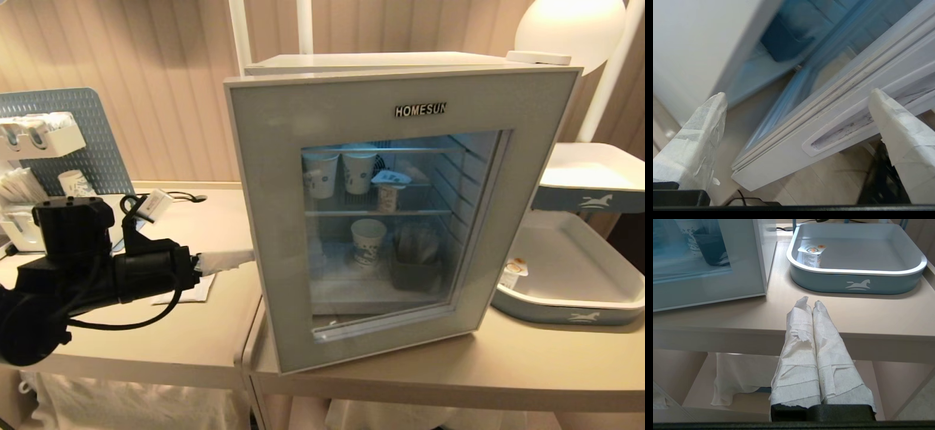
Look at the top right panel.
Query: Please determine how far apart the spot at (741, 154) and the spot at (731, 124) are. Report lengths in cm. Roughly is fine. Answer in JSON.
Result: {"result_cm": 7}
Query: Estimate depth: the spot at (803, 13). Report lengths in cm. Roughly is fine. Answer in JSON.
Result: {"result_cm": 39}
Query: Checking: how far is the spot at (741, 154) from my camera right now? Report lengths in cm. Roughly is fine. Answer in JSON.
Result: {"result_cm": 32}
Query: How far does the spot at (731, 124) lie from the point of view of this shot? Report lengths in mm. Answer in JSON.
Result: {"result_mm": 355}
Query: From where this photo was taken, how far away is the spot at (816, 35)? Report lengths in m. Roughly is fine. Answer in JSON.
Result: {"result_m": 0.47}
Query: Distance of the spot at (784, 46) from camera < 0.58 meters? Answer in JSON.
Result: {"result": true}
